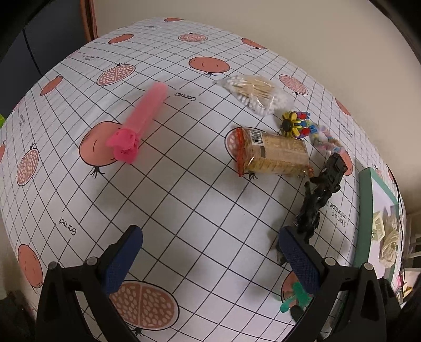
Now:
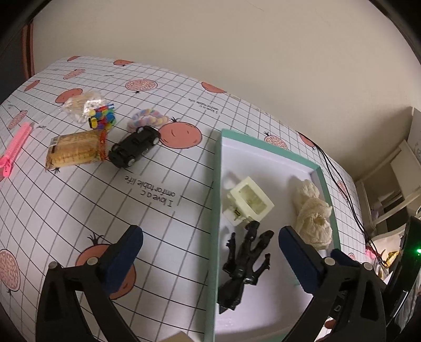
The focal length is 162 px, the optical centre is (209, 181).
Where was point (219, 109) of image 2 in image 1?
[352, 134]
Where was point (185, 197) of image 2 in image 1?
[350, 219]
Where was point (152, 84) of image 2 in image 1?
[303, 88]
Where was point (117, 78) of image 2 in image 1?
[264, 64]
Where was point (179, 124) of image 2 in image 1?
hidden
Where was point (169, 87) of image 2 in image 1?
[317, 96]
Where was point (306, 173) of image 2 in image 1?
[389, 206]
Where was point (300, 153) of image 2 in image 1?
[388, 186]
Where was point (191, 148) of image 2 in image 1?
[349, 175]
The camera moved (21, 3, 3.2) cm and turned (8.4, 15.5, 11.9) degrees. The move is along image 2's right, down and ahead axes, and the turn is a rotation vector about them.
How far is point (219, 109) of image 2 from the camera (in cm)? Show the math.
In image 1: (352, 134)
Lens distortion: too large to triangulate
Depth ≈ 31.9 cm
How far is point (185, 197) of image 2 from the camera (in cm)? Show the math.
In image 1: (350, 219)
Lens distortion: too large to triangulate
Depth ≈ 19.5 cm
